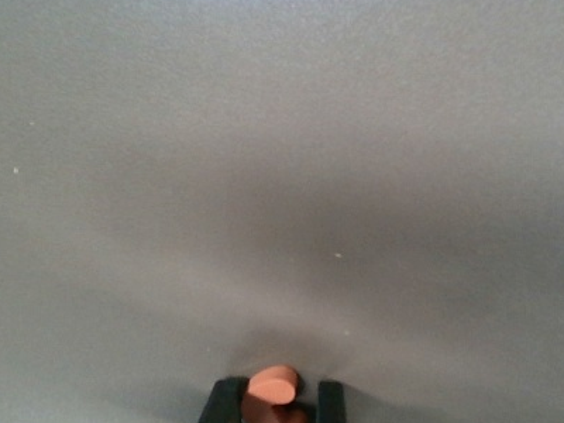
**Question:** What's the distance to pixel <289, 198> from the camera position?
**Answer:** The depth is 0.143 metres.

**Question:** Guess how far pixel <519, 79> is from the lens.
**Answer:** It's 0.127 metres away.

**Question:** Find the depth of pixel <55, 251>.
**Answer:** Depth: 0.157 metres.

**Question:** Tell which is farther away: pixel <4, 198> or pixel <494, 134>.
**Answer:** Pixel <4, 198> is deeper.

**Question:** Any idea how far pixel <519, 79> is from pixel <55, 251>?
**Answer:** 0.131 metres or so.

**Question:** Tell me the distance from the camera to pixel <175, 167>.
**Answer:** I'd say 0.145 metres.

**Question:** Find the depth of pixel <168, 3>.
**Answer:** It's 0.135 metres away.

**Question:** What distance separates pixel <168, 3> from pixel <289, 198>?
**Answer:** Looks like 0.056 metres.

